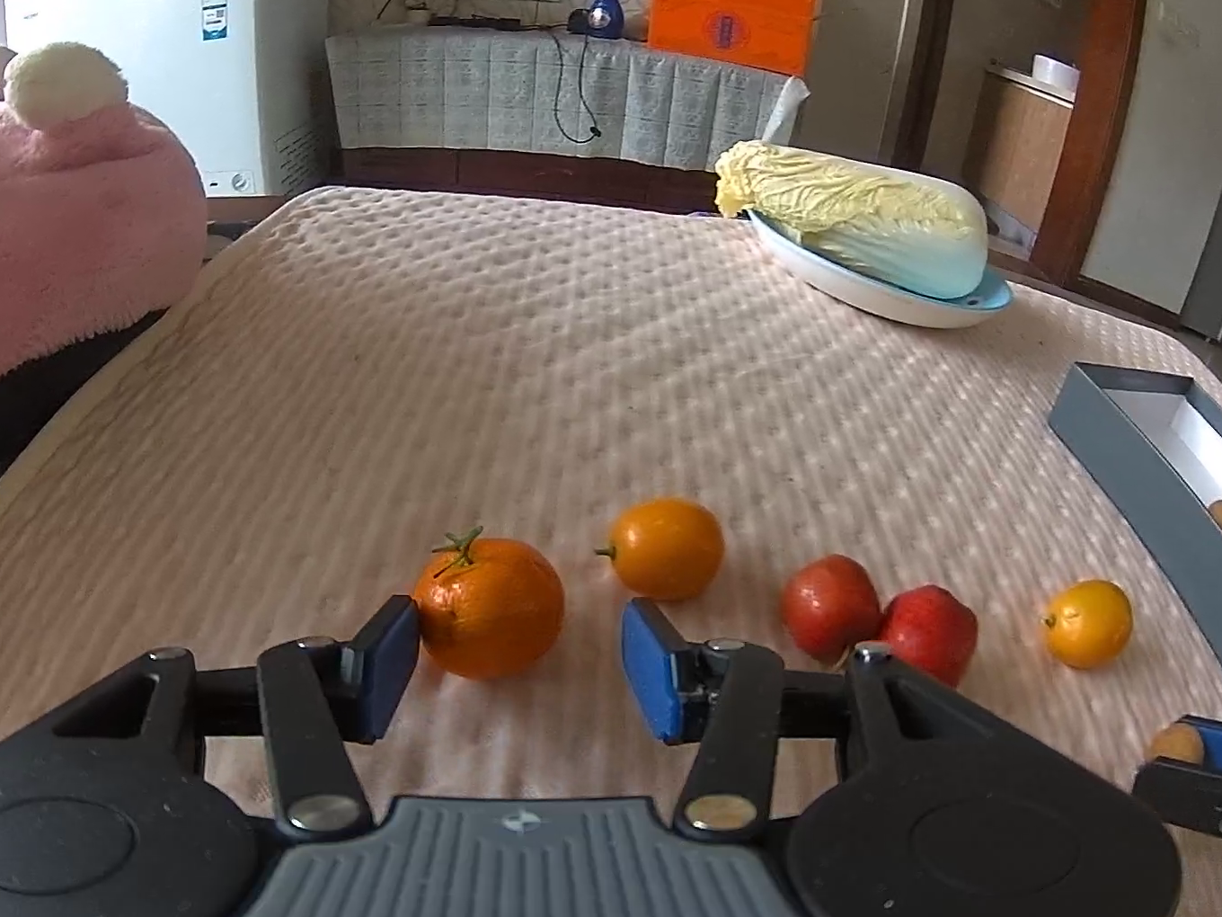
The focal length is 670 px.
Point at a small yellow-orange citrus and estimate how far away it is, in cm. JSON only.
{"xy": [1088, 623], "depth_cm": 16.2}
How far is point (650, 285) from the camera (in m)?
0.372
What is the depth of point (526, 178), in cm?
163.1
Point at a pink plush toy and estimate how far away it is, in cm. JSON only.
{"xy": [14, 253], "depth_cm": 20.0}
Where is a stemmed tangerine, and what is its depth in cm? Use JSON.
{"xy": [491, 608], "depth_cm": 14.4}
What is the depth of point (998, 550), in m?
0.219
